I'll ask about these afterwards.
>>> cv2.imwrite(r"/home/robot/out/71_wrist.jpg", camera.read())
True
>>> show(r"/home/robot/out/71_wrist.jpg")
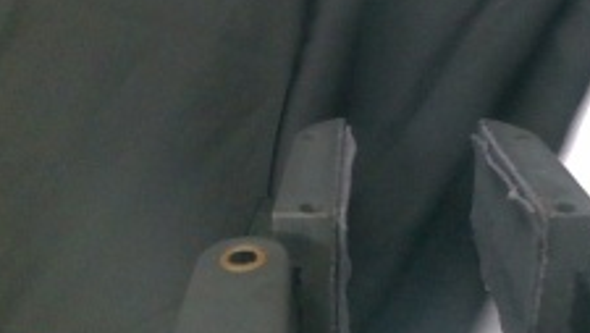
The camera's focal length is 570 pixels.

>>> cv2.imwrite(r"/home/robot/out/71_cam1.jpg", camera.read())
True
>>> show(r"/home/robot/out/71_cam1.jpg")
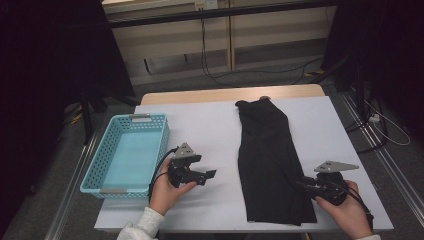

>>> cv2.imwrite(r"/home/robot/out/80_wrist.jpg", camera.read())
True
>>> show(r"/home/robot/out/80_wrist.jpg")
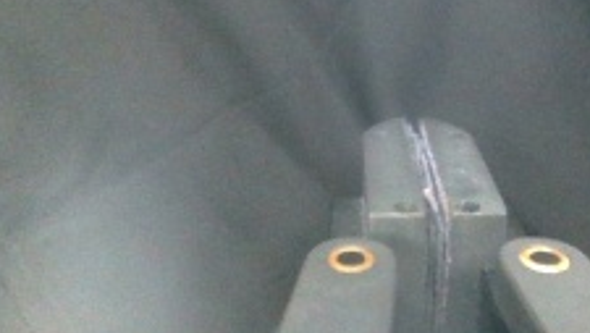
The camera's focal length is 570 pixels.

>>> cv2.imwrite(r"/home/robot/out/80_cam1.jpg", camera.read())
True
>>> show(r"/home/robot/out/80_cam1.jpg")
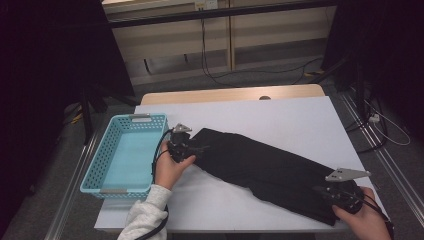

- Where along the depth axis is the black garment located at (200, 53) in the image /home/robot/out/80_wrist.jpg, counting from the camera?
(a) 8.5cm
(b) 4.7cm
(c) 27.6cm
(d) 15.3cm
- (d) 15.3cm
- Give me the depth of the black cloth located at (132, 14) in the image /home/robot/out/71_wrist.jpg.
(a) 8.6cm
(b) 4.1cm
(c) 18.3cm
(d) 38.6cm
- (c) 18.3cm
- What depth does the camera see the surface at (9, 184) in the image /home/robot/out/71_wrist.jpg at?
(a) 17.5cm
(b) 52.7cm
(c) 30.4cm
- (a) 17.5cm
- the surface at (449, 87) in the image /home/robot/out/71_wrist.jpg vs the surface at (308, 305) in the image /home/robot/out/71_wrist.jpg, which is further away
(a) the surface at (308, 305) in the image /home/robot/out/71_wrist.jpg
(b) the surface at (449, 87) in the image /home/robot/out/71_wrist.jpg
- (b) the surface at (449, 87) in the image /home/robot/out/71_wrist.jpg
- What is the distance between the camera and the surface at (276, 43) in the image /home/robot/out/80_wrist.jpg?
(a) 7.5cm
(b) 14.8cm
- (b) 14.8cm
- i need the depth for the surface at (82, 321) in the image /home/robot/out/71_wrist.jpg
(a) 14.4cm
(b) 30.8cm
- (a) 14.4cm
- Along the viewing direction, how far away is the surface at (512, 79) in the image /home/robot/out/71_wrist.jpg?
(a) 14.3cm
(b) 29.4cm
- (a) 14.3cm
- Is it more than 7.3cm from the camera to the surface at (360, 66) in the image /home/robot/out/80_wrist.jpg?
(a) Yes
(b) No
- (a) Yes
